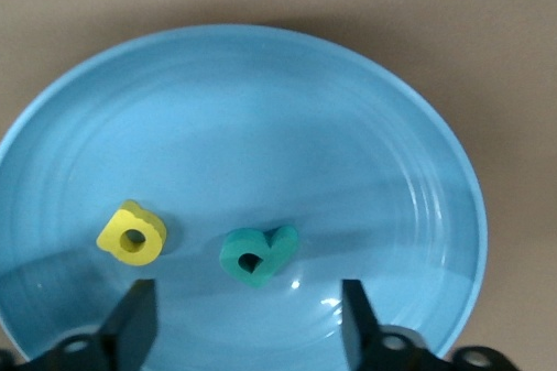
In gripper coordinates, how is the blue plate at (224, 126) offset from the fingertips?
0.4 inches left, 2.6 inches up, 0.4 inches forward

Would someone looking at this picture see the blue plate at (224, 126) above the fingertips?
yes

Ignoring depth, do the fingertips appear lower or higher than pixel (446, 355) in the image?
higher

